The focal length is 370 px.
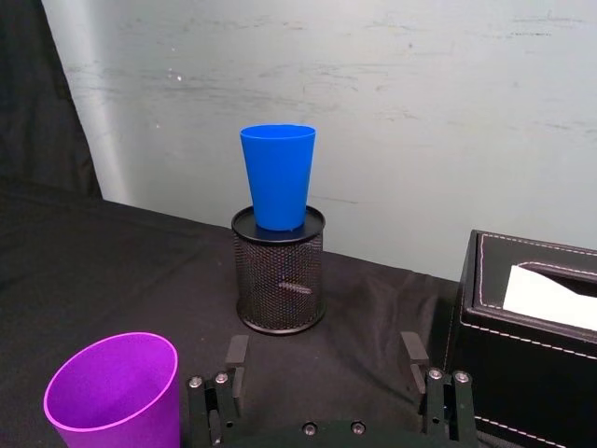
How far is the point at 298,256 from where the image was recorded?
0.993ft

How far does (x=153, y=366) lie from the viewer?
0.22m

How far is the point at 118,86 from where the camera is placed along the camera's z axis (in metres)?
0.91

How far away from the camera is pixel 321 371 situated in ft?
0.98

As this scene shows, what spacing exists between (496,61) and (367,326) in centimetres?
48.2

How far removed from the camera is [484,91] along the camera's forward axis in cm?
59.0

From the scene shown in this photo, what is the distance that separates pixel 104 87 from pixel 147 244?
643 millimetres

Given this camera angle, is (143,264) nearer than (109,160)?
Yes

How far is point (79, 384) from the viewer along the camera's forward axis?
204 millimetres

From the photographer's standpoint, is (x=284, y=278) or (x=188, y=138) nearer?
(x=284, y=278)

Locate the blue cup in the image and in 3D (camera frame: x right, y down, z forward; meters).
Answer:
(279,177), at (-0.014, -0.037, 0.290)

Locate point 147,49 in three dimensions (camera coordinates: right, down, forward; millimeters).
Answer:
(-341, -397, 828)

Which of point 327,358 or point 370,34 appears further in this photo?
point 370,34

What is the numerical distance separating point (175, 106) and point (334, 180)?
417 millimetres

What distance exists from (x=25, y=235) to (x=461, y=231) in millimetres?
716

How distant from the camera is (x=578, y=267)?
0.26 meters

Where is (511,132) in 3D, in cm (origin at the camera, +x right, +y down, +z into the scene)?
(35.0, -15.1, 59.6)

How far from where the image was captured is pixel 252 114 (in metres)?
0.78

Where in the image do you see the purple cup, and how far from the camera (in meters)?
[115, 391], 0.224 meters
